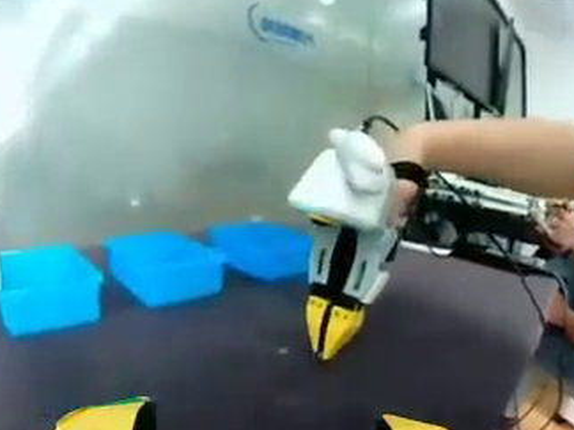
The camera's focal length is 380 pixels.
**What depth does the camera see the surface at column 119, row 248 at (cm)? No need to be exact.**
It's about 47 cm away.

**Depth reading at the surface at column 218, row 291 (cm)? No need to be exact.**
Somewhere near 48 cm.

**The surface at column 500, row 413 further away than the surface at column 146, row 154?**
No.

